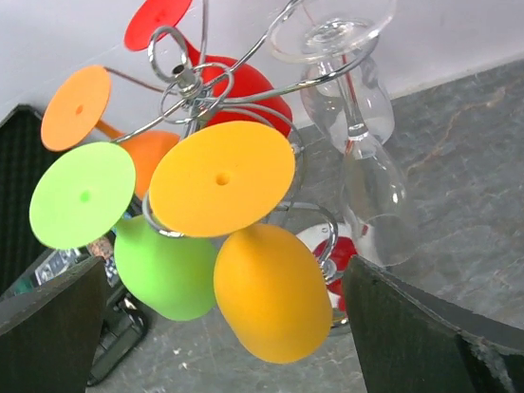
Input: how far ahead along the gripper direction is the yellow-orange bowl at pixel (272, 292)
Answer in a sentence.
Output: In the gripper's forward direction, the gap from the tips to the yellow-orange bowl at pixel (272, 292) measures 4.2cm.
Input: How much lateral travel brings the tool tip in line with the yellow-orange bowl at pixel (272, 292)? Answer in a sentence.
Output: The left/right displacement of the yellow-orange bowl at pixel (272, 292) relative to the tool tip is 2.9cm to the right.
